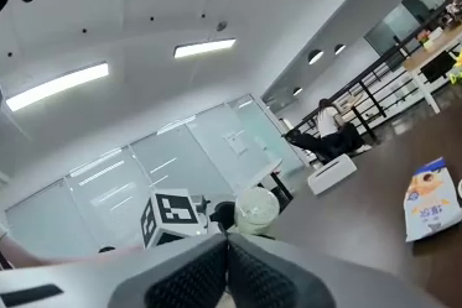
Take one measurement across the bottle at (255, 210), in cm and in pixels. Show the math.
Real size: about 6.3 cm
Edges: (235, 210), (279, 210)
Size in pixels = 279 - 235 = 44 px
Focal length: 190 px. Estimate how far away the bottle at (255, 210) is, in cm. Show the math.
Depth = focal length * real size / size in pixels = 190 * 6.3 / 44 = 27.2 cm
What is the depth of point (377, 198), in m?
0.455
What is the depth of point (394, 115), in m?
2.798
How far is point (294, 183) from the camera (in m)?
3.957
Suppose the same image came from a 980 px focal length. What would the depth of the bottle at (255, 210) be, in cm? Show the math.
Depth = focal length * real size / size in pixels = 980 * 6.3 / 44 = 140.3 cm
